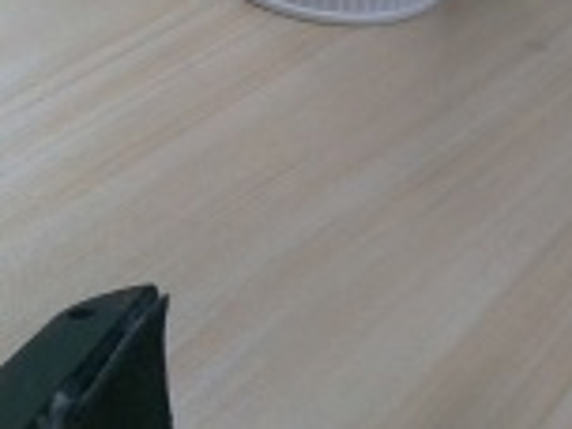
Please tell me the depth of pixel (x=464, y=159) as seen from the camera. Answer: 0.199 meters.
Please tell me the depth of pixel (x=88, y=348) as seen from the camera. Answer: 0.081 meters.
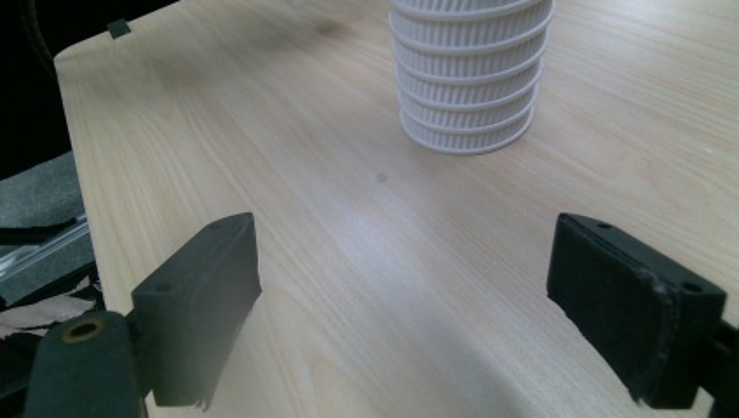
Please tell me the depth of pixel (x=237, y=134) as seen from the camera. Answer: 0.256 meters.
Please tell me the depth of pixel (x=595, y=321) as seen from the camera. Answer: 0.083 meters.
